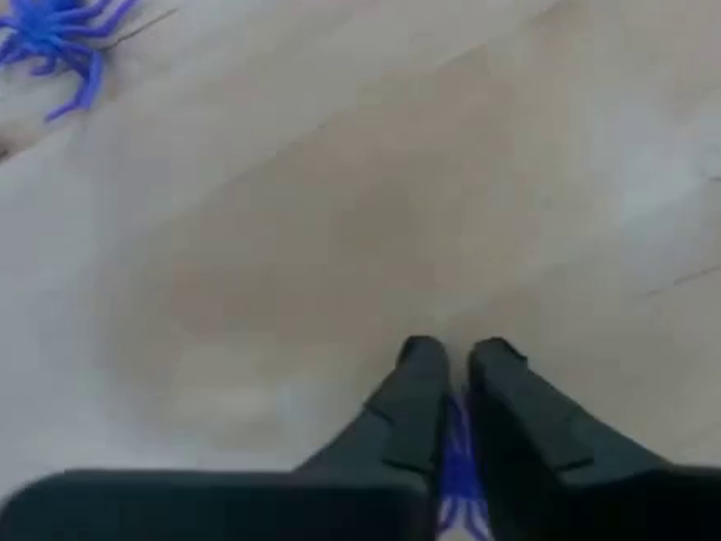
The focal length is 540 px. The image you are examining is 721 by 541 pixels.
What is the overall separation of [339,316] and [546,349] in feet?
0.130

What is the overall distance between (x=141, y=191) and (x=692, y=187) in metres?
0.100

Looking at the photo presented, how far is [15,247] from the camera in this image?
102 mm

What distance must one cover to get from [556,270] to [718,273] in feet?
0.103

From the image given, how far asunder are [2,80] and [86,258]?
0.033 meters

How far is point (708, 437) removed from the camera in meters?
0.100

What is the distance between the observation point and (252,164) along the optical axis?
0.319ft

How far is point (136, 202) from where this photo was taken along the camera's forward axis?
0.326ft

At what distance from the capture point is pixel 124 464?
107 millimetres

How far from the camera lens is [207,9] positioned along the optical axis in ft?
0.307

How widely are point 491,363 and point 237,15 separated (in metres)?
0.073

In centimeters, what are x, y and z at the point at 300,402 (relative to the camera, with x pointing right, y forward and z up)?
(-1.1, 10.4, -2.5)

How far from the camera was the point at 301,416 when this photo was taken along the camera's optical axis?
104mm

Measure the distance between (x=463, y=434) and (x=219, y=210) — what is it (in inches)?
2.43

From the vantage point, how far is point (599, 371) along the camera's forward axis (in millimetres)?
99

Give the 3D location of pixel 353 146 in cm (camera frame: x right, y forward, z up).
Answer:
(-0.1, 9.6, 2.2)

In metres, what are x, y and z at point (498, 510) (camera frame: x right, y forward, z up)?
(0.021, 0.080, -0.037)

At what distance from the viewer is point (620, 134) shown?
0.092 meters
